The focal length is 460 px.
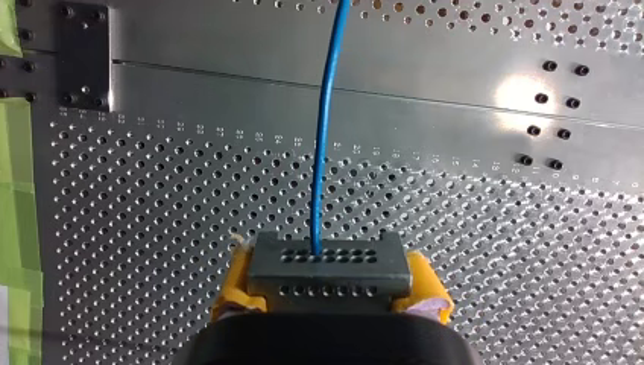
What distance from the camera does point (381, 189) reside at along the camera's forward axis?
0.471 meters

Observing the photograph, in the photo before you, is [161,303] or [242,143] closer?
[242,143]

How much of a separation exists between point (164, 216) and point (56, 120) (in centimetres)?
14.3

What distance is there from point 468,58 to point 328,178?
0.578 ft

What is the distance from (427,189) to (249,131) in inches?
7.49

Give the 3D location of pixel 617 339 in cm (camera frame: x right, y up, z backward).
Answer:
(32.5, -16.0, -50.8)

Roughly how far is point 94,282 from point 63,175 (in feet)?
0.407

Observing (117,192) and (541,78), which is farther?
(117,192)

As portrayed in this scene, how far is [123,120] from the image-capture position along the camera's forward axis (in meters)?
0.464

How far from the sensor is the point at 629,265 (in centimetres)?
48.4

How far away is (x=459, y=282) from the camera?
496 millimetres

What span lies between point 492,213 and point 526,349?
169 millimetres

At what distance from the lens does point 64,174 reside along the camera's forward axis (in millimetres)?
485

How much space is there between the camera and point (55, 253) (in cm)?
51.0

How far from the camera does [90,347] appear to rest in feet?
1.782

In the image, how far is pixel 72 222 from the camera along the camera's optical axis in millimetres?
498

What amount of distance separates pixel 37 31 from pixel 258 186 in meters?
0.259

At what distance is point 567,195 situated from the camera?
0.463m

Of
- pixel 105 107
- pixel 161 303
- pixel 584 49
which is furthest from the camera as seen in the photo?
pixel 161 303

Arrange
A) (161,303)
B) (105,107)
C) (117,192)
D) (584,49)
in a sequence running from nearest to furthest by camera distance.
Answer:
(584,49)
(105,107)
(117,192)
(161,303)

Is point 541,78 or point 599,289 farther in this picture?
point 599,289

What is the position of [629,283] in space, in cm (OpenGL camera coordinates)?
(32.5, -9.4, -48.8)

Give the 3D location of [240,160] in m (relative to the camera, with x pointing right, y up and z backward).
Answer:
(-0.086, 0.036, -0.473)
